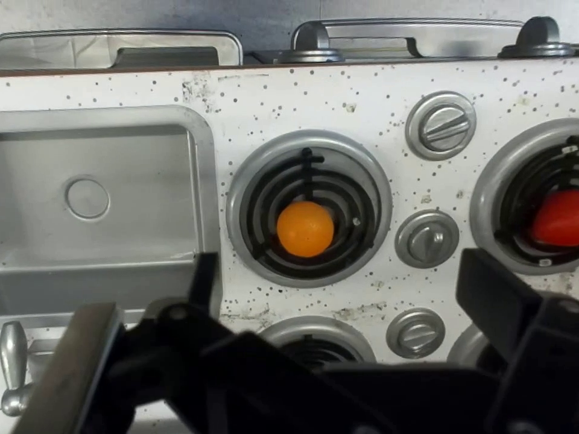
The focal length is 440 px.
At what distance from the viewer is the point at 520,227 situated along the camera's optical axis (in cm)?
35.7

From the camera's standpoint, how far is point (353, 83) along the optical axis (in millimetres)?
325

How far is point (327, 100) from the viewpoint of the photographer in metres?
0.328

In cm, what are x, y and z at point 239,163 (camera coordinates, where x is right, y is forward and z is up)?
(-3.9, 34.2, 4.2)

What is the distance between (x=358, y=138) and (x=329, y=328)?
0.163 metres

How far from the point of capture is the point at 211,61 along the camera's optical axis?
1.381 feet

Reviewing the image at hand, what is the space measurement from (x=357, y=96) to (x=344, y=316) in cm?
18.6

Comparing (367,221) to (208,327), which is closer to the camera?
(208,327)

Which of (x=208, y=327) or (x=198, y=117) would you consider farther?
(x=198, y=117)

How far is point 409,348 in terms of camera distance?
399 mm

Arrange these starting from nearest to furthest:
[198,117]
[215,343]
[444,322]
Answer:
1. [215,343]
2. [198,117]
3. [444,322]

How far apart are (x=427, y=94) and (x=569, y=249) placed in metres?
0.172

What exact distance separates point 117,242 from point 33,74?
17.6 cm

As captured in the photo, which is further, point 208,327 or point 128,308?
point 128,308

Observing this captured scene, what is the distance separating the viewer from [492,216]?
1.186 feet

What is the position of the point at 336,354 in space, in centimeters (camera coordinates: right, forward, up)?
(4.1, 38.9, -12.0)

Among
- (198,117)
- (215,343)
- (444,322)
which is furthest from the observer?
(444,322)

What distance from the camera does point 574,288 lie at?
1.332 feet

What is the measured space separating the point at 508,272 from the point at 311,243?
0.182m

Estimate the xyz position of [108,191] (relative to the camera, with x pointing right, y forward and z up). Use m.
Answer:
(-0.170, 0.408, 0.024)

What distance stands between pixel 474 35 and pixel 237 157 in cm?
27.7

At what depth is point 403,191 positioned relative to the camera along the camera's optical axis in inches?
14.03

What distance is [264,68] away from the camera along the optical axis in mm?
317
